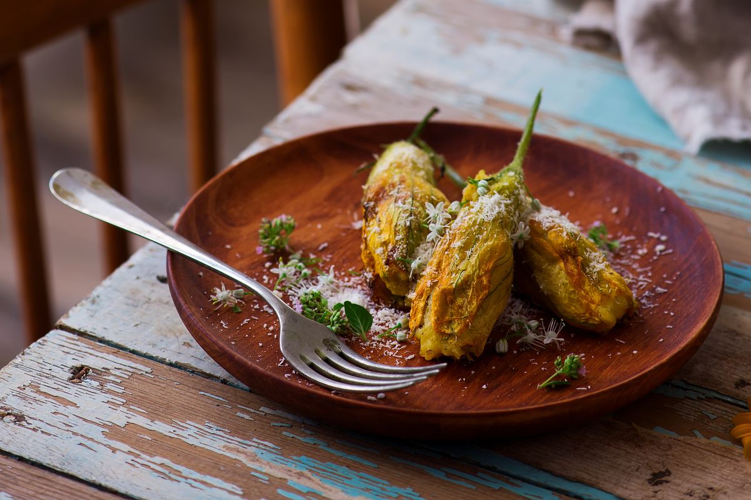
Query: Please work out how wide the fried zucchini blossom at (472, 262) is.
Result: 33 mm
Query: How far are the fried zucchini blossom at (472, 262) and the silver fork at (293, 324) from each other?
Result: 78 mm
